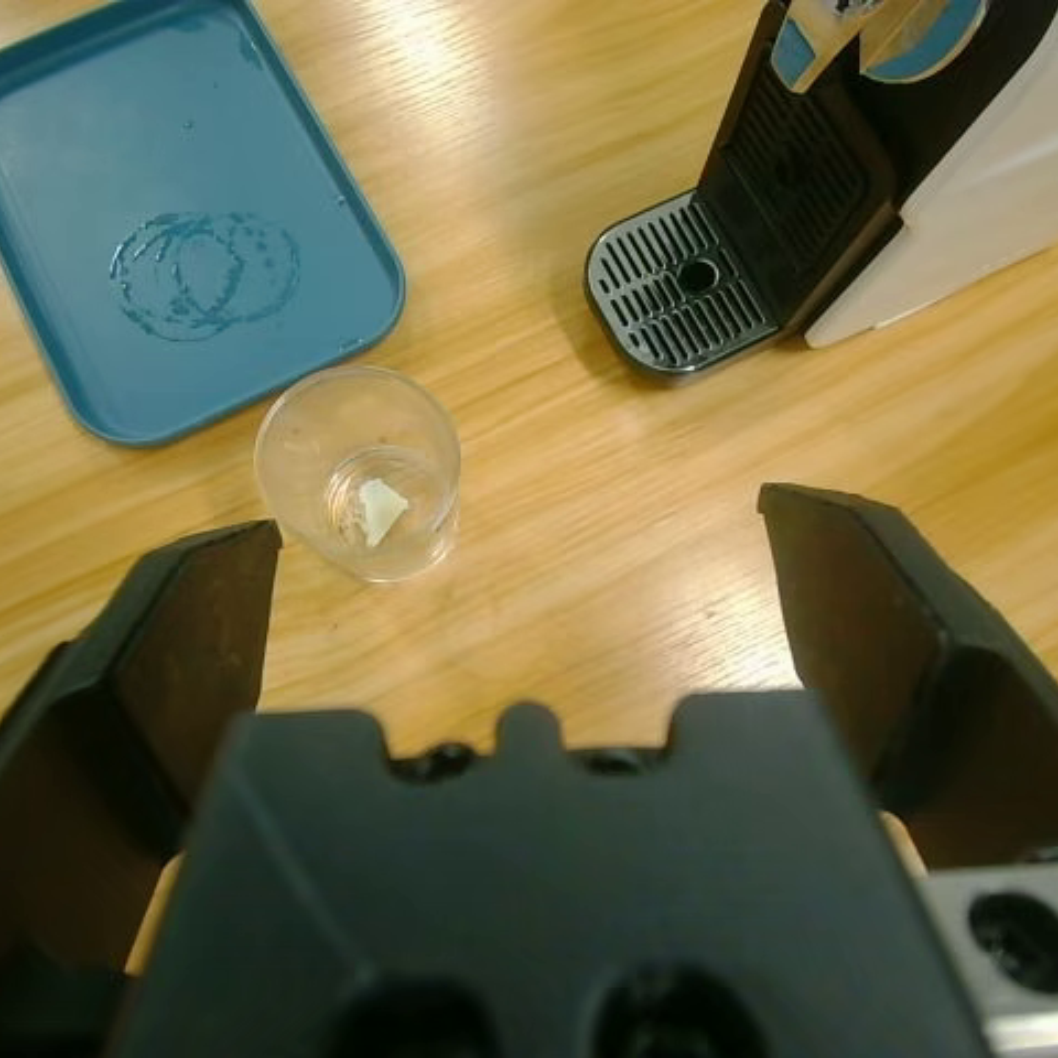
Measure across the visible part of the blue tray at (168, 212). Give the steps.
Actual size ≈ 17.2 cm
Edge pixels: (9, 280), (325, 132)
Apparent size = √((325 − 9)² + (280 − 132)²) = 349 px
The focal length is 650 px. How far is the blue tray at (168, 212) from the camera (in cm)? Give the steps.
Depth = focal length × actual size ÷ apparent size = 650 × 17.2 ÷ 349 = 32.0 cm
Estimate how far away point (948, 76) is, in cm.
18.7
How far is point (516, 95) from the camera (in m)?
0.356
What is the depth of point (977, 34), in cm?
17.4
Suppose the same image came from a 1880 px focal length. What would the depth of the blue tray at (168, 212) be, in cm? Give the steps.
Depth = focal length × actual size ÷ apparent size = 1880 × 17.2 ÷ 349 = 92.7 cm
